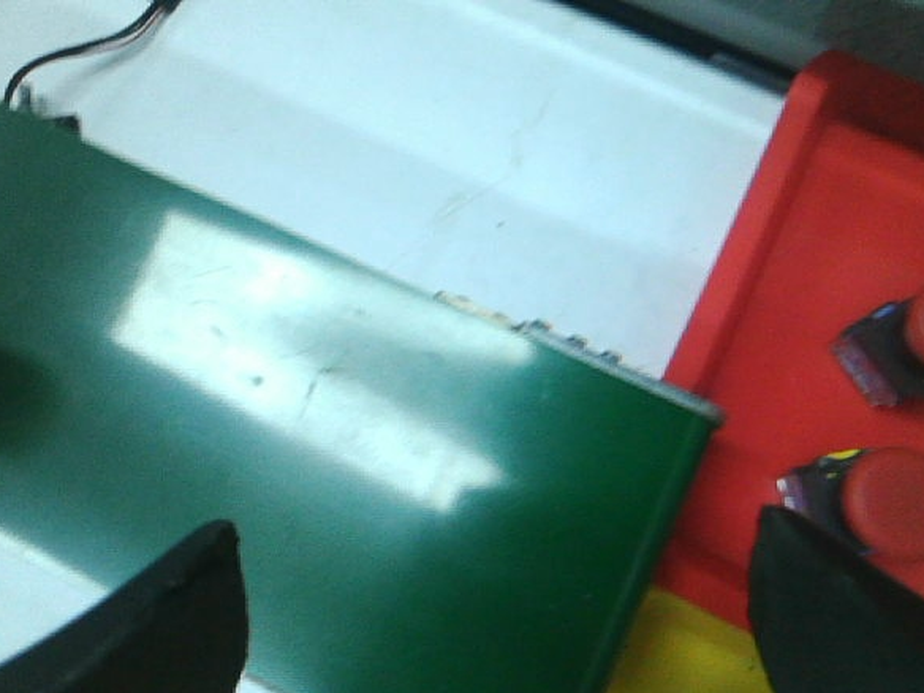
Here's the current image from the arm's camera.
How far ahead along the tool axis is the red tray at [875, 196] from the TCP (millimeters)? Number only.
266

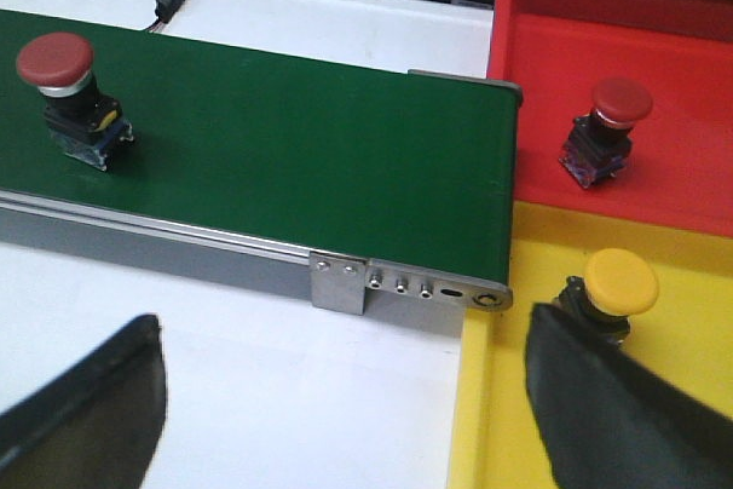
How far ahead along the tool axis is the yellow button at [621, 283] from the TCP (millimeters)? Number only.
179

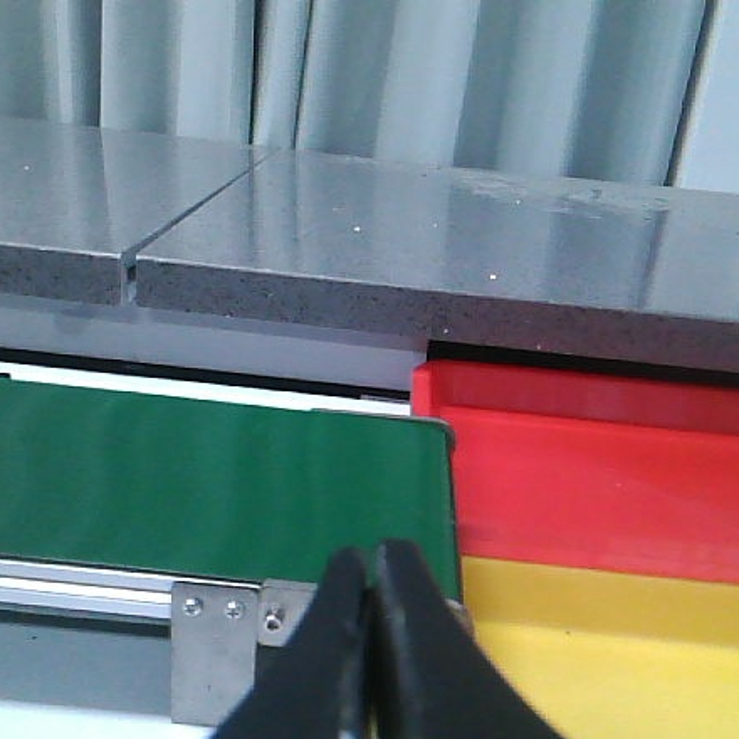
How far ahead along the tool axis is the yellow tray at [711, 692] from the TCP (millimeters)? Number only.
203

